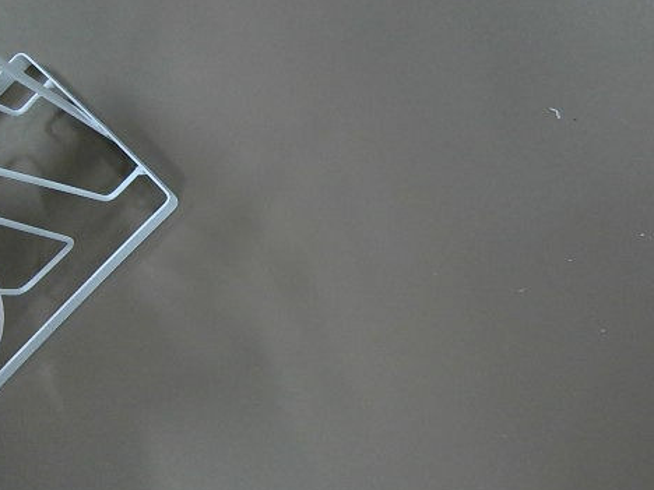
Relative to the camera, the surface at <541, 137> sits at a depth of 14.5 inches.
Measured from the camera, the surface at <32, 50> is 16.1 inches away.
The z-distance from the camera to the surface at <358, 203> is 14.8 inches.
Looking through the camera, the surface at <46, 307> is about 15.3 inches away.
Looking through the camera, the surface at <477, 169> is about 14.6 inches away.
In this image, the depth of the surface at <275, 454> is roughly 14.3 inches.
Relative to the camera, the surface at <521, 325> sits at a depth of 14.1 inches.
